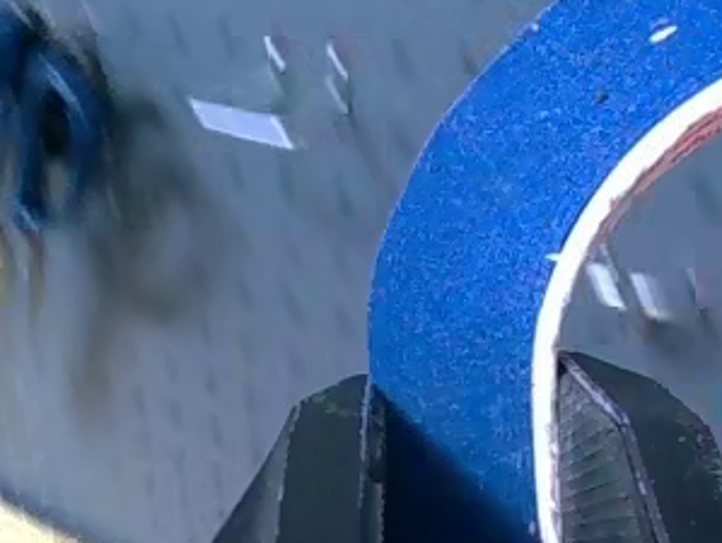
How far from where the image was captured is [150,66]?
0.350 meters

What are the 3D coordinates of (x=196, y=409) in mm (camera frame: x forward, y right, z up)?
(407, -70, -59)

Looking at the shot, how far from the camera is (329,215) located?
0.320 m

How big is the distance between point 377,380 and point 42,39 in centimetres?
28.2

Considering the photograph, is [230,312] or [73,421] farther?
[73,421]

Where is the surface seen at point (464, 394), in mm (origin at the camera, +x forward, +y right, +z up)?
(95, 10, -12)

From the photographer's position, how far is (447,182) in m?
0.104

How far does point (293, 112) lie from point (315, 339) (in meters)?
0.082

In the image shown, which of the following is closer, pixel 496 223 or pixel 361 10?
pixel 496 223

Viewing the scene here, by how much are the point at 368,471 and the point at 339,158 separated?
0.781 ft

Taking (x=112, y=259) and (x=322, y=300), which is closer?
(x=322, y=300)

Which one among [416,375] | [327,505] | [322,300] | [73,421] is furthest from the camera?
[73,421]

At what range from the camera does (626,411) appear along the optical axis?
83 mm

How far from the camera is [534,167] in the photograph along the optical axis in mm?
102

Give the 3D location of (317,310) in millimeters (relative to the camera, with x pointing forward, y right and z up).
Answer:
(339, -16, -14)

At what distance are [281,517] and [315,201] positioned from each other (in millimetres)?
255

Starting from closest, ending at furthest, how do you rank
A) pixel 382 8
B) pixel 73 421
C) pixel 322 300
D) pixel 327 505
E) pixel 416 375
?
pixel 327 505, pixel 416 375, pixel 382 8, pixel 322 300, pixel 73 421

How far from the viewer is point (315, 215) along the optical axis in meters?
0.324

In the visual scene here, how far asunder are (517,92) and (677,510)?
52 mm

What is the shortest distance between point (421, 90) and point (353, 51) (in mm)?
27

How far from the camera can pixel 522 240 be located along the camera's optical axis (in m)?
0.100

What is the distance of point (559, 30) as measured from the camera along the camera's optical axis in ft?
0.349

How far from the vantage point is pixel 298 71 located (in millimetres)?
309
